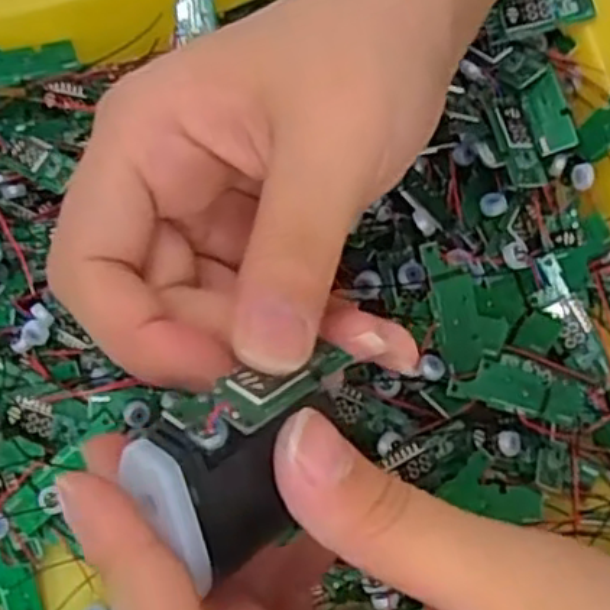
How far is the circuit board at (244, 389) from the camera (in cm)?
15.8
